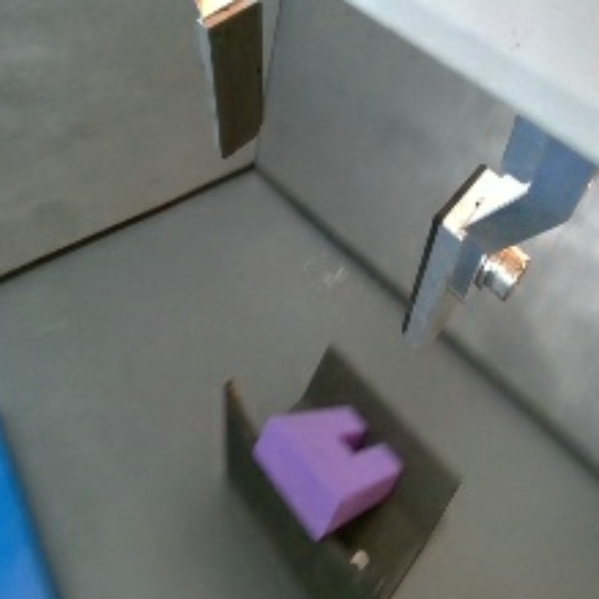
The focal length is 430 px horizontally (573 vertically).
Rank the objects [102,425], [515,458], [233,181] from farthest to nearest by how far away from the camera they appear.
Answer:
[233,181] > [515,458] > [102,425]

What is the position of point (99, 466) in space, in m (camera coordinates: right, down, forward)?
(-0.141, 0.088, 0.297)

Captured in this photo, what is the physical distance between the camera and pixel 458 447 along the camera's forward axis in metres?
0.342

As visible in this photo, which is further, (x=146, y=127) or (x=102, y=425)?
(x=146, y=127)

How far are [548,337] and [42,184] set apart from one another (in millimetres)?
476

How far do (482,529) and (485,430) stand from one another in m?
0.070

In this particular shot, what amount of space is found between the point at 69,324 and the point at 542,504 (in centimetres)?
39.9

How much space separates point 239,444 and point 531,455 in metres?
0.240

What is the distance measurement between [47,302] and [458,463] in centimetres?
36.7

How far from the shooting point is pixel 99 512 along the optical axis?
27.8 centimetres

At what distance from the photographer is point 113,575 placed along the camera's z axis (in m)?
0.257

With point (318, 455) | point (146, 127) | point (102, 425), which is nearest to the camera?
point (318, 455)

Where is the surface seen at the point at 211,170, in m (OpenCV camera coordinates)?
(-0.105, -0.116, 0.515)

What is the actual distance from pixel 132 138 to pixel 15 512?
32.3 centimetres

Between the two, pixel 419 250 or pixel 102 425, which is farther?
pixel 419 250

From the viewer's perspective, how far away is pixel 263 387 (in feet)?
1.162

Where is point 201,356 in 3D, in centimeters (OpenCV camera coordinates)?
(-8.4, 3.7, 36.6)

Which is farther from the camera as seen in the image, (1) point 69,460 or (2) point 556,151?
(1) point 69,460

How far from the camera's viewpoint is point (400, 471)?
29.9cm

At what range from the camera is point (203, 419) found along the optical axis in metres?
0.330

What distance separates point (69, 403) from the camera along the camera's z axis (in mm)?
324

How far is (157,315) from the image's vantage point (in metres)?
0.388

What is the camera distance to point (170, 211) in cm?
48.3
